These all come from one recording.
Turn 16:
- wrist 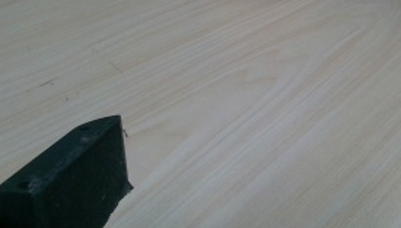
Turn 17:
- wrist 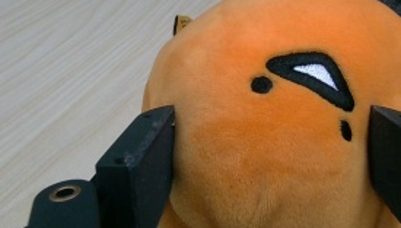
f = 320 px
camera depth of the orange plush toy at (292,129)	8.2 cm
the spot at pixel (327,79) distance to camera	8.5 cm
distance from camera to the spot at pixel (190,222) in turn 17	8.9 cm
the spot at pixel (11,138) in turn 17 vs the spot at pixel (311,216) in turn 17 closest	the spot at pixel (311,216) in turn 17
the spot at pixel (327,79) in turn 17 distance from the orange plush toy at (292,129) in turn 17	1.8 cm
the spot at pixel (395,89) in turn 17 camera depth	8.8 cm
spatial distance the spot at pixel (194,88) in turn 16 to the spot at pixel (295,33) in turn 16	11.0 cm
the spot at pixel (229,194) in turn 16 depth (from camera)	16.7 cm
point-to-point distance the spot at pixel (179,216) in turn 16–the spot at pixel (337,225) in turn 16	7.8 cm
